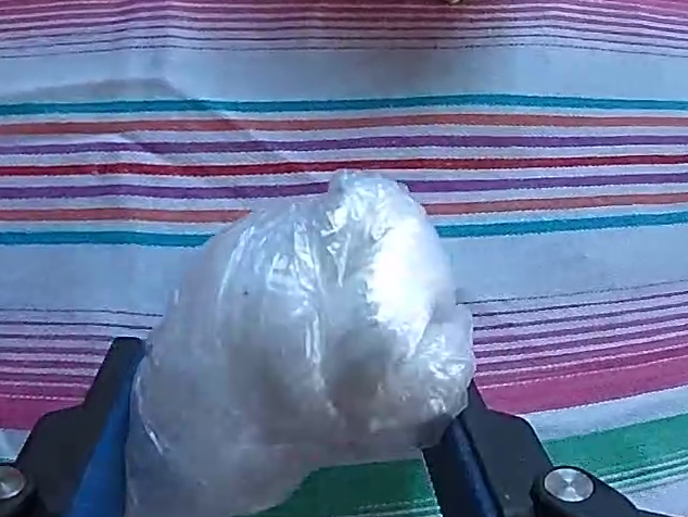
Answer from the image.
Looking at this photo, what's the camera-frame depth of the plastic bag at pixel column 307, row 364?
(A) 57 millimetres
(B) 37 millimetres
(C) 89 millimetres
C
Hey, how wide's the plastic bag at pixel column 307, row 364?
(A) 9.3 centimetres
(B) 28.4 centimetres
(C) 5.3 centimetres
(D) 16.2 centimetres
C
